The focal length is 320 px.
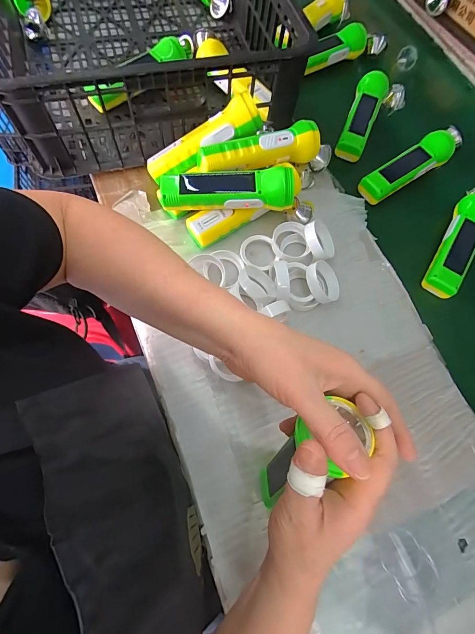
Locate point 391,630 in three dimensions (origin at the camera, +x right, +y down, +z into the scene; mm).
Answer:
(143, 290, 302)

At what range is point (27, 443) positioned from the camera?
165mm

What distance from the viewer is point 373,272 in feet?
1.39

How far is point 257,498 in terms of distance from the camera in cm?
33.5

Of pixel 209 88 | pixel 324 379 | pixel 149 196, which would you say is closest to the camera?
pixel 324 379

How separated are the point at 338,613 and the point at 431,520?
0.13 m

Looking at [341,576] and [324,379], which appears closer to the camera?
[324,379]

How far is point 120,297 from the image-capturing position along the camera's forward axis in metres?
0.27

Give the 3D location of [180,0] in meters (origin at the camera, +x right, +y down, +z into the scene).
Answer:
(-0.101, -0.559, 0.569)

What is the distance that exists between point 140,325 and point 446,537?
394 millimetres

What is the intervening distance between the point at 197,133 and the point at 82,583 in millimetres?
441

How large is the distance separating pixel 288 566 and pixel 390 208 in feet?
1.49

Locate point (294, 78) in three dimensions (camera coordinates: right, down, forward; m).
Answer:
(0.069, -0.292, 0.394)

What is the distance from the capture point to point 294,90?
1.343 ft

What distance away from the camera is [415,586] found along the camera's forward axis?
0.32 m

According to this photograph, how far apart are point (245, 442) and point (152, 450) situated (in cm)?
14.5

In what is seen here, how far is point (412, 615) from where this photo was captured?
1.010 ft

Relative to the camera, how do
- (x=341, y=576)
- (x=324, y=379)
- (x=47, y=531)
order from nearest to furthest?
1. (x=47, y=531)
2. (x=324, y=379)
3. (x=341, y=576)

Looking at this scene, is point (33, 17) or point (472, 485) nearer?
point (472, 485)

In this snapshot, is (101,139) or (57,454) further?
(101,139)

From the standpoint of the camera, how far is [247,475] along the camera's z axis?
34.1 centimetres

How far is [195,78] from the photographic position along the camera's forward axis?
37.2 centimetres

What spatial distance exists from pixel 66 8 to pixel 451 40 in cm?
65.0
